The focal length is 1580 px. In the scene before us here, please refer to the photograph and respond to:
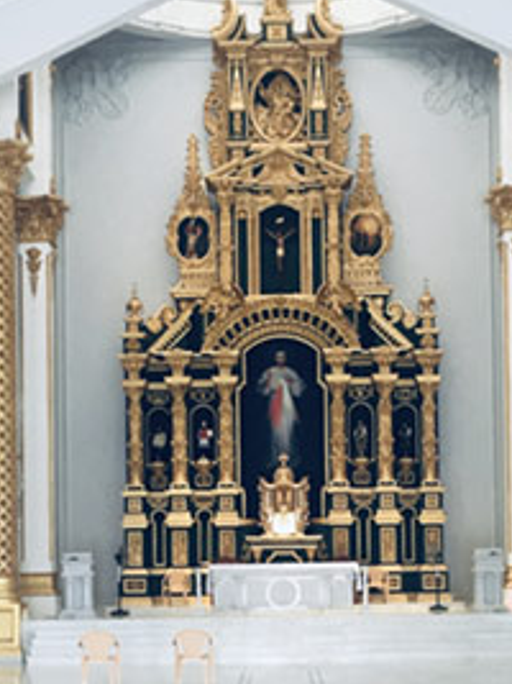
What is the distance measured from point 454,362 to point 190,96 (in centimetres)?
607

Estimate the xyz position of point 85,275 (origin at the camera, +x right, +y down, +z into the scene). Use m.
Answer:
(-2.72, -1.05, 25.59)

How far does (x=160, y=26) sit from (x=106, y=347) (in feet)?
16.8

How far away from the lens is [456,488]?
2493cm

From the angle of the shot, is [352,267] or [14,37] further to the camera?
[352,267]

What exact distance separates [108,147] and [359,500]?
23.0ft

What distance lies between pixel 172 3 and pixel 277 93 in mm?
2255

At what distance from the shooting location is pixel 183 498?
2399cm

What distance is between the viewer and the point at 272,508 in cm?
2390

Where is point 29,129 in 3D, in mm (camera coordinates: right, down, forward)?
(-3138, -2916, 22394)

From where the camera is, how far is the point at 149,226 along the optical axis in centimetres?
2577

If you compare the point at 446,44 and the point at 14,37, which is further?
the point at 446,44

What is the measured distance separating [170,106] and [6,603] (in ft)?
33.4

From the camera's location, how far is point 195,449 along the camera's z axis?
2465 cm

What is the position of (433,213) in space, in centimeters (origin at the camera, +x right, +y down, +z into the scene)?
(287, -204, 2584)

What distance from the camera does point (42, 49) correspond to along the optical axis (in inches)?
686

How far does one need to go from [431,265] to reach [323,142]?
2602mm

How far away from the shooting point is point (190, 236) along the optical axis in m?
25.4

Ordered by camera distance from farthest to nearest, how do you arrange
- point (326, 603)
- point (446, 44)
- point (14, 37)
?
point (446, 44), point (326, 603), point (14, 37)

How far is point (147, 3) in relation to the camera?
58.7 feet

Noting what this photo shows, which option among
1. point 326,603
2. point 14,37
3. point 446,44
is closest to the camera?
point 14,37

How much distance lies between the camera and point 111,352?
25.4 meters
